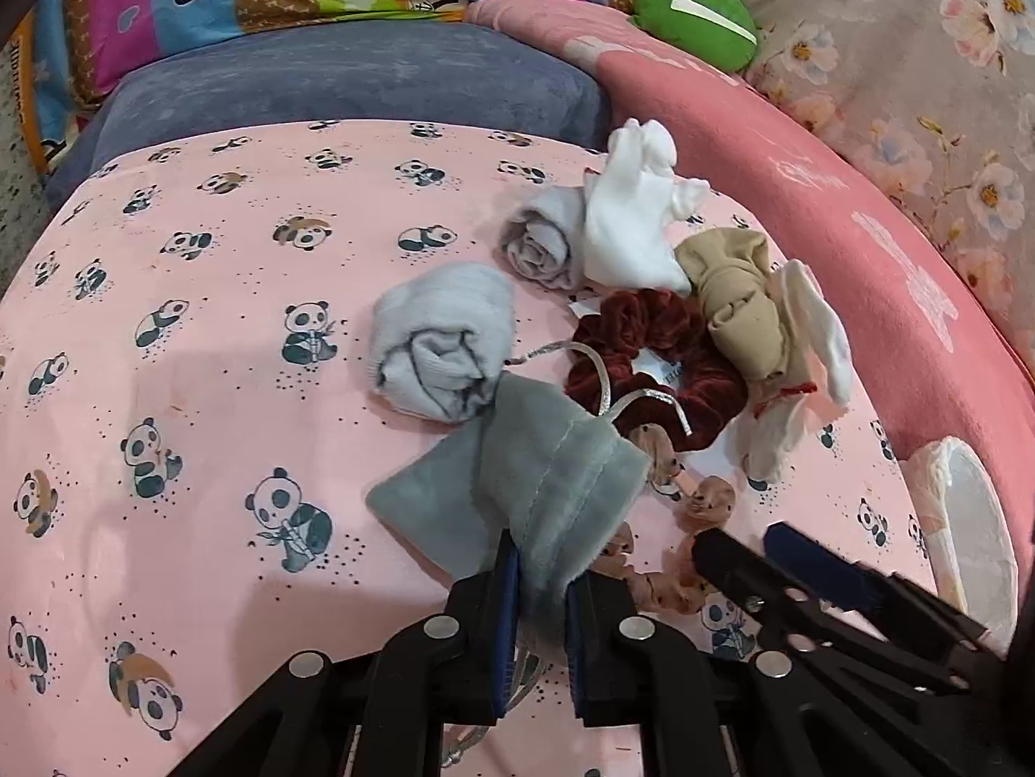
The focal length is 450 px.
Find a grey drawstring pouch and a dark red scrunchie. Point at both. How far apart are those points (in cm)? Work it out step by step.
Grey drawstring pouch: at (543, 469), depth ≈ 11.0 cm
Dark red scrunchie: at (664, 322), depth ≈ 18.4 cm
Difference across the image ≈ 7.6 cm
Depth difference = 18.4 − 11.0 = 7.4 cm
Straight-line distance = √(difference across the image² + depth difference²) = √(7.6² + 7.4²) = 10.6 cm
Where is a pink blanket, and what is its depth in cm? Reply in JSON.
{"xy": [901, 306], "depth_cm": 35.8}
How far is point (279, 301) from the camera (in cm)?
17.3
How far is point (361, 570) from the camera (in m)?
0.13
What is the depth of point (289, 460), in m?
0.14
